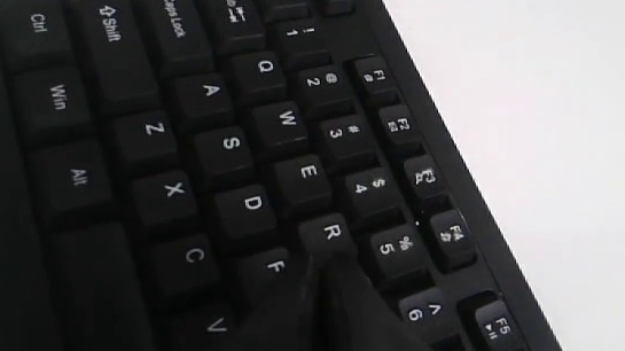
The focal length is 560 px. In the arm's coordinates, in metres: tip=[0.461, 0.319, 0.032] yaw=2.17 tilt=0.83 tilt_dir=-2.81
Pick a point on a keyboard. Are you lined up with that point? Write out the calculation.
Keyboard: pixel (168, 137)
Spot straight below the gripper: (288, 339)
Error right in the picture ≈ -0.036 m
Error up in the picture ≈ 0.052 m
Picture right, in the arm's axes = (cos(yaw), sin(yaw)) = (cos(2.17), sin(2.17)) = (-0.564, 0.826)
Picture up, in the arm's axes = (-sin(yaw), cos(yaw)) = (-0.826, -0.564)
Move = error right * picture right + error up * picture up = -0.036 * (-0.564, 0.826) + 0.052 * (-0.826, -0.564) = (-0.023, -0.059) m
Goal = tip + move = (0.461, 0.319) + (-0.023, -0.059) = (0.438, 0.260) m
Distance to move = sqrt((-0.023)^2 + (-0.059)^2) = 0.063 m
Lined up (within 0.02 m)? 0.063 >= 0.02, so no
